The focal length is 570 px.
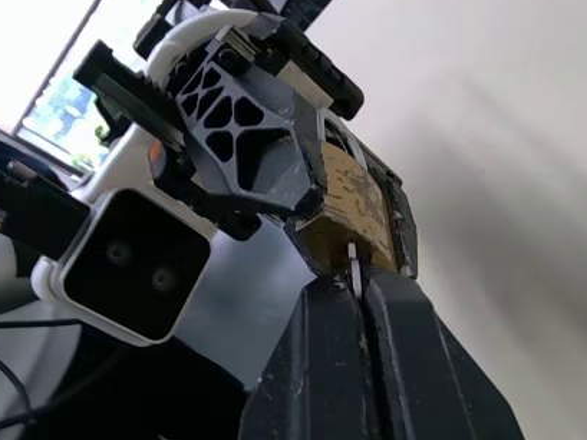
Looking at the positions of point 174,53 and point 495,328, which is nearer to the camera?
point 174,53

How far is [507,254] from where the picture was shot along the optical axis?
250 millimetres

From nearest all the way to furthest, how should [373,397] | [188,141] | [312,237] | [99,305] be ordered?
[373,397], [312,237], [188,141], [99,305]

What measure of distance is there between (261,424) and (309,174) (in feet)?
0.16

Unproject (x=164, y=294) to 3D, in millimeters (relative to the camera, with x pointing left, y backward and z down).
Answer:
(41, -180, 24)

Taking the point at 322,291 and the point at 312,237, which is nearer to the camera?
the point at 322,291

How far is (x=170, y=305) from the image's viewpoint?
0.596ft

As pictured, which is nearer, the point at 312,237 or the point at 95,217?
the point at 312,237

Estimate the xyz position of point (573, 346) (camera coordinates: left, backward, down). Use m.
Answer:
(-0.102, -0.204, 0.046)

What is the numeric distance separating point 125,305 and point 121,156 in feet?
0.15

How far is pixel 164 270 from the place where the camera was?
18.1 cm

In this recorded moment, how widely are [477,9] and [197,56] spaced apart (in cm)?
29.0

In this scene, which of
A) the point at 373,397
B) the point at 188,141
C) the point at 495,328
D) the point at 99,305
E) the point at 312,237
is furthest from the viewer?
the point at 495,328

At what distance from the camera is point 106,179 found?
0.17 metres

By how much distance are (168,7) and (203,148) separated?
9.8 cm

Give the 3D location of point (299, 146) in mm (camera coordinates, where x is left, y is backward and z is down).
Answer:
(-1, -105, -14)

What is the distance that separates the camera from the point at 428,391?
0.06 m

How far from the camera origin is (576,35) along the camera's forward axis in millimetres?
289

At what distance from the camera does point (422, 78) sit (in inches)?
15.51

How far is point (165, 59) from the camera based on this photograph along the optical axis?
158mm

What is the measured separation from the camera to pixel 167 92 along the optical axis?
0.468ft

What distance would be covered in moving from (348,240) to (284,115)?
2.9cm

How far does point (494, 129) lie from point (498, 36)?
0.08 m
